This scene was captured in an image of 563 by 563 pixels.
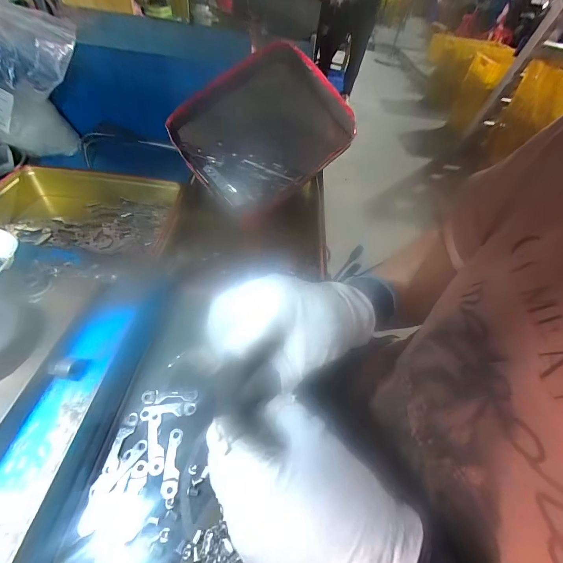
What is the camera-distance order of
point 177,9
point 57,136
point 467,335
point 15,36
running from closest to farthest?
point 467,335 → point 15,36 → point 57,136 → point 177,9

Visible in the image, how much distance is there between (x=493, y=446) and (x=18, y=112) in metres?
0.734

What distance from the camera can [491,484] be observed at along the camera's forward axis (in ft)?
0.535

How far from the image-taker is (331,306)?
22.3 cm

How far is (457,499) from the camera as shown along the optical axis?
0.174m

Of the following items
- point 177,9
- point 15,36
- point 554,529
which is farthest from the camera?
point 177,9

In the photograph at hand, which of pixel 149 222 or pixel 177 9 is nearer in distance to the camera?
pixel 149 222

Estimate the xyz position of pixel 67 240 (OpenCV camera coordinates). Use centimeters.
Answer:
(-31.4, -6.0, 44.0)

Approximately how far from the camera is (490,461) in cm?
16.8

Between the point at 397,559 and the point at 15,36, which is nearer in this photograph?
the point at 397,559

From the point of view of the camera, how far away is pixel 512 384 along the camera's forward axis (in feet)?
0.546

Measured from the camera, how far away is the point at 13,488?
7.02 inches

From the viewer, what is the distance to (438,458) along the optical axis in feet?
0.631

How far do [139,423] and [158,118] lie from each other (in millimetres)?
649

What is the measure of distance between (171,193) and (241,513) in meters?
0.463

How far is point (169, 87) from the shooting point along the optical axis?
592 millimetres

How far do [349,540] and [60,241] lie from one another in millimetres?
494

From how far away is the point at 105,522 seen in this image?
20.7cm

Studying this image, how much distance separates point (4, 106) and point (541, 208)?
0.711m

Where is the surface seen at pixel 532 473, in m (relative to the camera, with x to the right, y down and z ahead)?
(0.125, 0.095, 0.150)

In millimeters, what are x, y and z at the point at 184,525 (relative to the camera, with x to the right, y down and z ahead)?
(-68, 170, 210)

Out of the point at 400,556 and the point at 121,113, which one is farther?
the point at 121,113

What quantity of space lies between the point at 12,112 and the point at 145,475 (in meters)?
0.590
